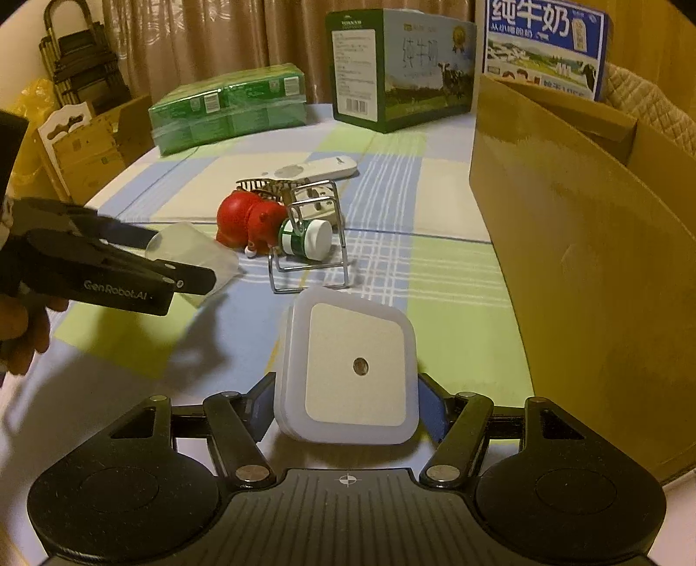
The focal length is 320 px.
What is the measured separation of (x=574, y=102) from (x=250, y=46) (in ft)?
4.860

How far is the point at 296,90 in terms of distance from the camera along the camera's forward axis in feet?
1.443

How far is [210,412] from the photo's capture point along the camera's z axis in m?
0.079

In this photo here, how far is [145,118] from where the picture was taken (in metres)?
0.902

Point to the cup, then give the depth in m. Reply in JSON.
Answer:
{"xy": [192, 253], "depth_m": 0.215}

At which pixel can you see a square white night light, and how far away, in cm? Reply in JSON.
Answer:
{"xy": [348, 370], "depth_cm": 12.8}

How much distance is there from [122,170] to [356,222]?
1.075 meters

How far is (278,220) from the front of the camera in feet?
0.797

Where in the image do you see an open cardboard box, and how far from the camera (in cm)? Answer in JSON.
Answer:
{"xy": [587, 240], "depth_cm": 10.7}

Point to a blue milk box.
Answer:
(544, 48)

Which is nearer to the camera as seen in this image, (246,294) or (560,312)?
(560,312)

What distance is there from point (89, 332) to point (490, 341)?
0.303 m

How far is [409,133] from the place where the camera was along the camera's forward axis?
0.450 m

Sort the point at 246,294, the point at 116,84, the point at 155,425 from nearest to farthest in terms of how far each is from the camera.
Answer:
the point at 155,425 < the point at 246,294 < the point at 116,84

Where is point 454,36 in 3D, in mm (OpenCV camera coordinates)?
(185, -461, 402)

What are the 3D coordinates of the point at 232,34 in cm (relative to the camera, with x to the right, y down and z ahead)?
(-53.2, -122.9, 104.7)

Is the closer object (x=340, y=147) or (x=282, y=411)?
(x=282, y=411)

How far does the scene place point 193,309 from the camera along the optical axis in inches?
8.65

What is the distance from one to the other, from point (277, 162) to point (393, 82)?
21.0 centimetres

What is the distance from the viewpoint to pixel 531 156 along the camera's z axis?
0.514 feet

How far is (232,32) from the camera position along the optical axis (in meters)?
1.039
